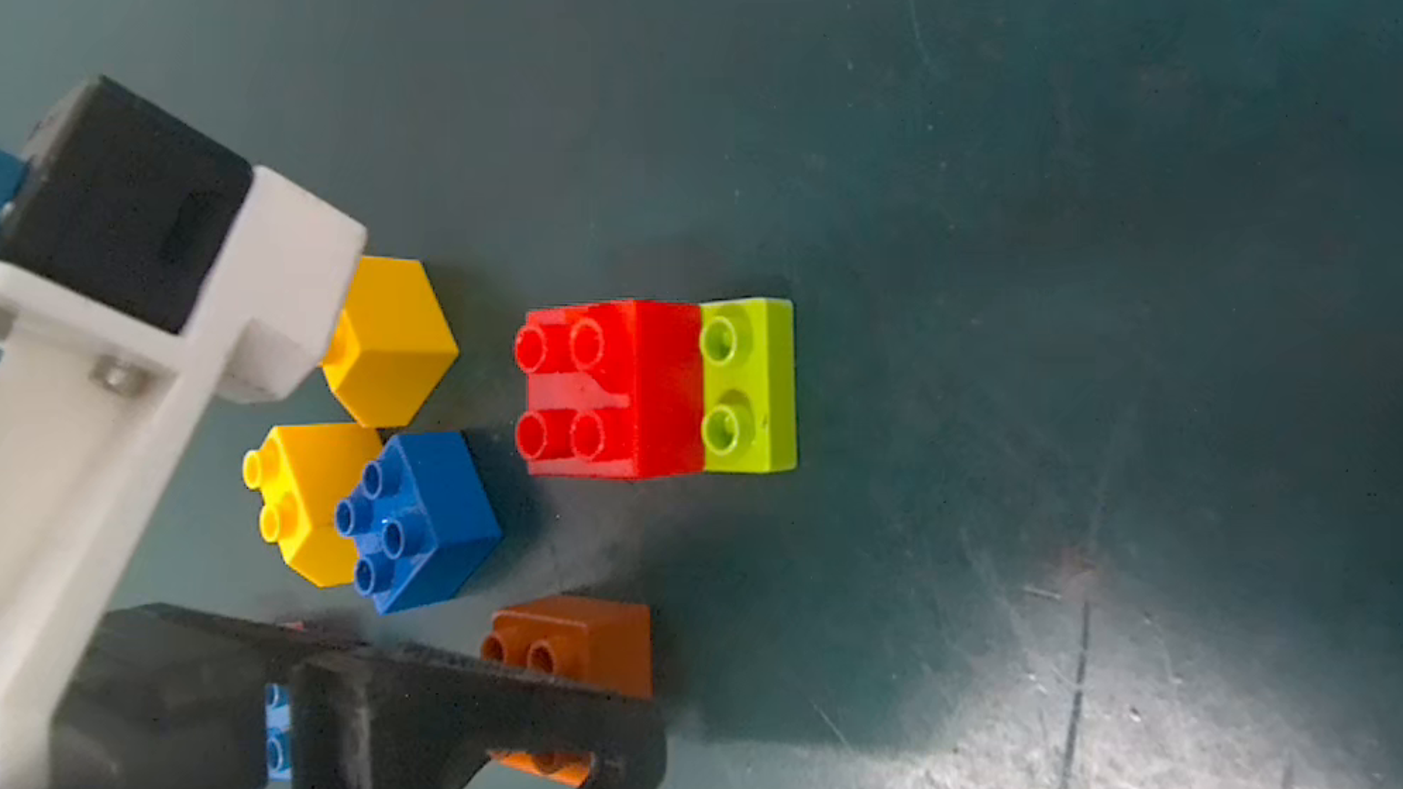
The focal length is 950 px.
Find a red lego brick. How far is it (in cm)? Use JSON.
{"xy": [608, 358], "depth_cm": 18.7}
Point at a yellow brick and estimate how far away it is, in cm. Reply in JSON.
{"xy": [391, 341], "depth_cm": 24.5}
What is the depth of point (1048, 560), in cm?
15.8
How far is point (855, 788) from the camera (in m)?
0.179
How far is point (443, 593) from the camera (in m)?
0.249
